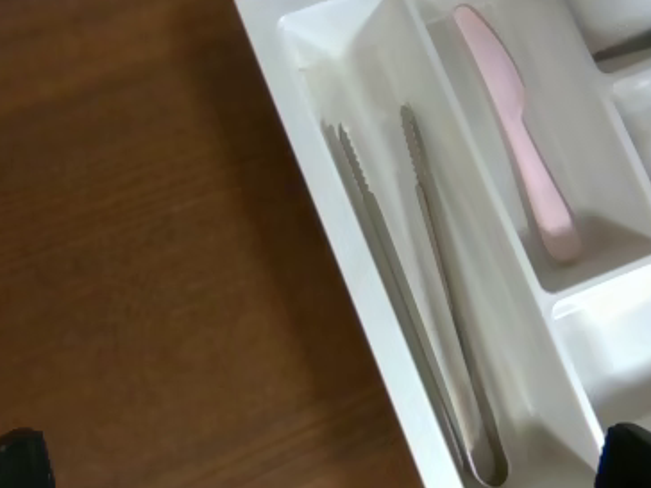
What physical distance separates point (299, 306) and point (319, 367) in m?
0.038

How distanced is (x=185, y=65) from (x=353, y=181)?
13.2cm

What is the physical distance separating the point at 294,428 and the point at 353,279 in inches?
4.00

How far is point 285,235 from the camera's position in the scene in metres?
0.358

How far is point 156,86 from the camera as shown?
0.371 m

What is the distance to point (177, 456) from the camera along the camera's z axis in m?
0.335

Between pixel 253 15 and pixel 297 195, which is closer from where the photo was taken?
pixel 253 15

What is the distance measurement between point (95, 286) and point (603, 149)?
0.310 m

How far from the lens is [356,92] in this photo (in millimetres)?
370

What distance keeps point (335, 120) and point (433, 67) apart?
0.070 m

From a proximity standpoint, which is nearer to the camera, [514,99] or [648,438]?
[648,438]

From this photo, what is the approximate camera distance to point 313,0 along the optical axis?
32.8cm

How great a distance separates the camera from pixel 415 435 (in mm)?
292

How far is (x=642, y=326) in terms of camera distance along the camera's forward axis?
13.87 inches

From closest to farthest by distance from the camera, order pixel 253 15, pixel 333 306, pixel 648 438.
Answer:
pixel 648 438
pixel 253 15
pixel 333 306

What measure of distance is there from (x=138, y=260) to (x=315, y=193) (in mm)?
122

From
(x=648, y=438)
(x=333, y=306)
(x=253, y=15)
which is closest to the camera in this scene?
(x=648, y=438)

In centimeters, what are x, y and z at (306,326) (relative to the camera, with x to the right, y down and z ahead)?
(-1.1, 4.9, 34.9)

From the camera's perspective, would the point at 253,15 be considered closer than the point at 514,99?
Yes

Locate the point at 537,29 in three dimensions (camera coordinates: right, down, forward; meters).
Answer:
(0.128, -0.129, 0.350)

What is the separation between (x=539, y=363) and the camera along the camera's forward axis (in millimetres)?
318

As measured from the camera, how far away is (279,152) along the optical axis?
0.366m

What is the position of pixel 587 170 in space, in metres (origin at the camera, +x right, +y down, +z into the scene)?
(0.157, -0.044, 0.347)
